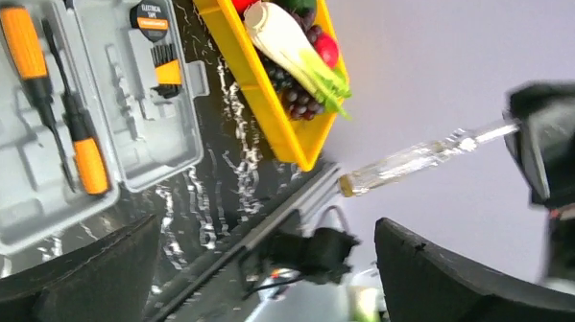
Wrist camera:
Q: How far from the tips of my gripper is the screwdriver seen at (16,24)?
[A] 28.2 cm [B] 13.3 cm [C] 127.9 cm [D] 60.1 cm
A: [A] 28.2 cm
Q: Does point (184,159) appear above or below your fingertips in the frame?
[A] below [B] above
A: [B] above
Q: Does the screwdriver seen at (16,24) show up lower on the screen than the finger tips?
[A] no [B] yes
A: [A] no
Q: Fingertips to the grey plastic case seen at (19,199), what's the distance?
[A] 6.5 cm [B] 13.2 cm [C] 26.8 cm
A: [C] 26.8 cm
